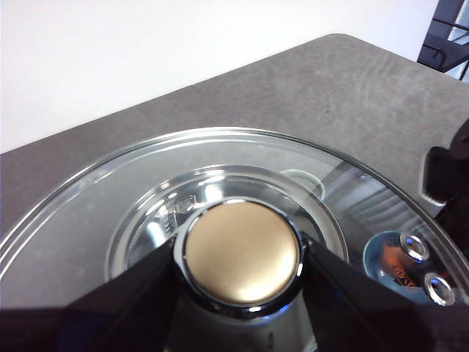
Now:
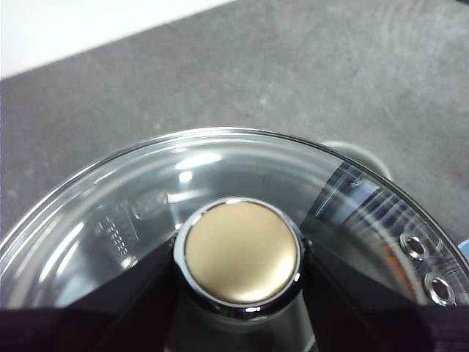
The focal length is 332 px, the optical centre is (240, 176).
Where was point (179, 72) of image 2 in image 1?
[201, 121]
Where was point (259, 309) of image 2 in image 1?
moved
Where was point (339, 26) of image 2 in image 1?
[323, 85]
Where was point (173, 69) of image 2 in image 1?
[197, 119]
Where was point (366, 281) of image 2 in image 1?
on the gripper
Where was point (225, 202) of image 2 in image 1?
moved
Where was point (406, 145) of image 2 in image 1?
hidden
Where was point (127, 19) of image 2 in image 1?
[164, 83]
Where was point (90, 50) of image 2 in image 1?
[137, 105]
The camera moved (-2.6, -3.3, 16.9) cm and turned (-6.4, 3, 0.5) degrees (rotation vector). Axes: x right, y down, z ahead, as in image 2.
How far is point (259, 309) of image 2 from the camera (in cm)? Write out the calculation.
Same point in image 1: it moved, so can't triangulate
Estimated depth ≈ 9.3 cm
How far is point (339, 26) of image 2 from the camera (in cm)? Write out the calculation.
Same point in image 1: (323, 85)
Lens distortion: small
Without the rotation = (323, 85) rotated by (6.4, -3, -0.5) degrees = (307, 44)
Shift in x = 307 - 339 = -32 px
Pixels from centre = 307 - 240 = 67 px
Depth = (focal length × move right - pixels from centre × move ahead) / shift = (332 × (-2.6) - 67 × 16.9) / (-32) = (-863.2 - 1132.3) / (-32) = -1995.5 / (-32) = 62.4 cm
